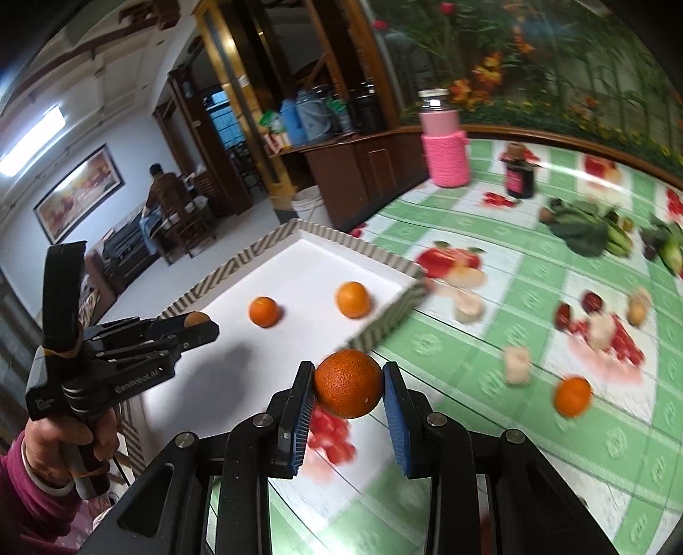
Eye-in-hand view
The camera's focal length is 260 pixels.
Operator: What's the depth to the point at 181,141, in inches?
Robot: 130
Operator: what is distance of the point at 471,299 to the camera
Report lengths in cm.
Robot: 21
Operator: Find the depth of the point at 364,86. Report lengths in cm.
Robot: 115
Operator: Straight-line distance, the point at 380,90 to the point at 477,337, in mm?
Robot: 1413
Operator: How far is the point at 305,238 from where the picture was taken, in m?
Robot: 0.38
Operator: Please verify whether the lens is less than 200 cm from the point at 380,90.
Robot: yes
